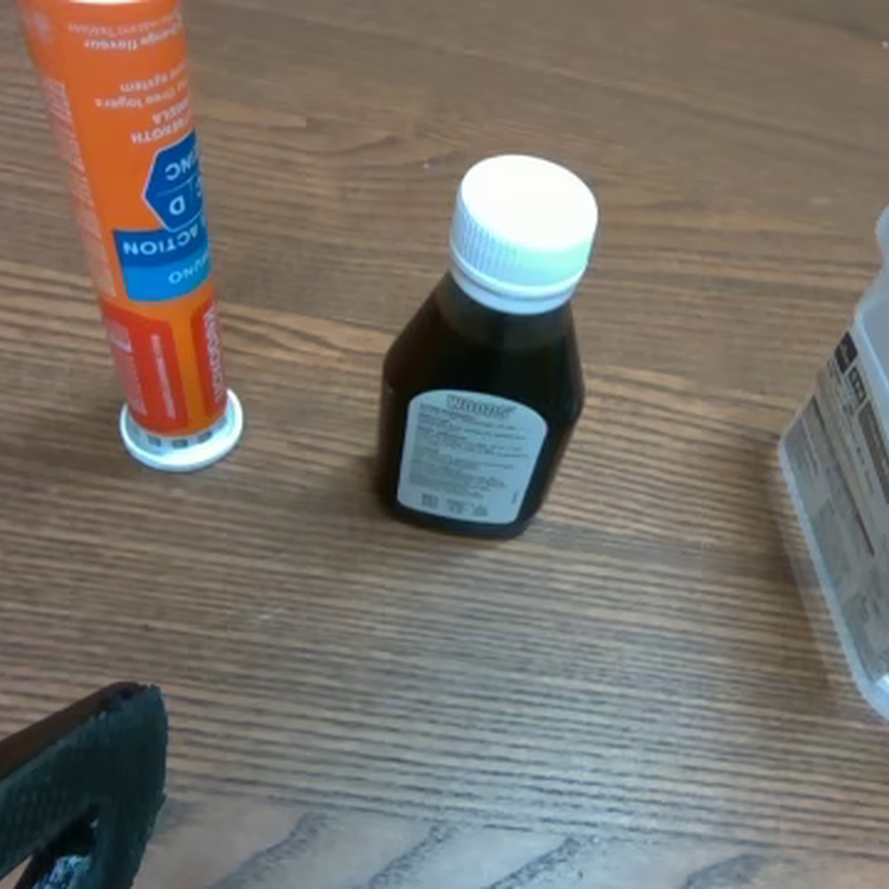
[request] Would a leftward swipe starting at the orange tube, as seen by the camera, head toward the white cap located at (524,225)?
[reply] No
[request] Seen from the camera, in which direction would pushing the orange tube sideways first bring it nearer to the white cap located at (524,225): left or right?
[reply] Right
